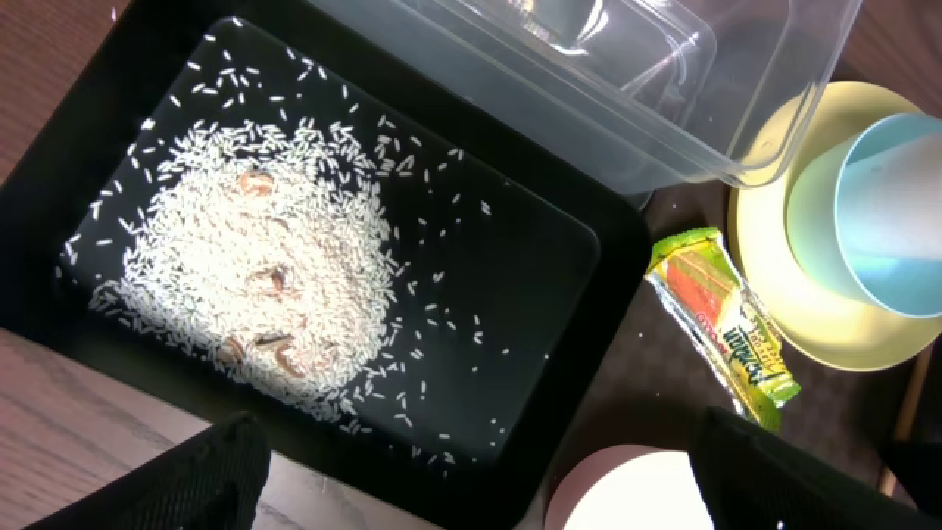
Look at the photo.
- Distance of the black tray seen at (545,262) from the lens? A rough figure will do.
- It's roughly 28 centimetres from the lens.
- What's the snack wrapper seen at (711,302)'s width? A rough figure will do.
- Around 5 centimetres across.
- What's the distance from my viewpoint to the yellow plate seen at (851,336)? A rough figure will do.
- Estimated at 32 centimetres.
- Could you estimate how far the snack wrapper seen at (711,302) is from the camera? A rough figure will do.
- Its depth is about 30 centimetres.
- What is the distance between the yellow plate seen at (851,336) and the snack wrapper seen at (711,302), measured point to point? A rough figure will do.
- About 11 centimetres.
